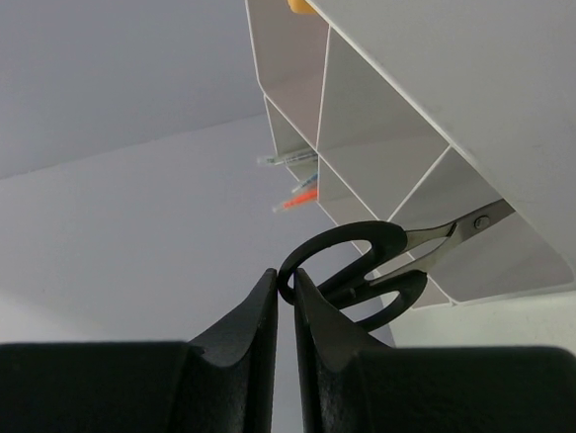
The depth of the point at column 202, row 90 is 77 cm.
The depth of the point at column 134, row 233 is 85 cm.
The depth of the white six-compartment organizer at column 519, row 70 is 12 cm.
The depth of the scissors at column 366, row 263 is 14 cm.
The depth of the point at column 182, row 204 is 86 cm.
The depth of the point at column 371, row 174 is 21 cm.
